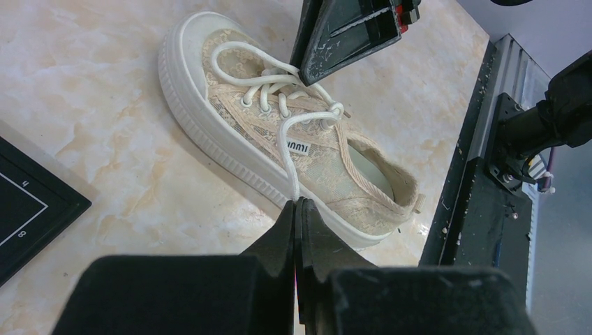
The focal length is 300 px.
(1) Work out how long the light cream canvas sneaker is. (Unit: centimeters)
Solution: 22.5
(2) What's the actual width across the light cream canvas sneaker? (Unit: centimeters)
Solution: 9.7
(3) What is the distance between the camera and the light cream canvas sneaker? (Unit: centimeters)
Solution: 22.5
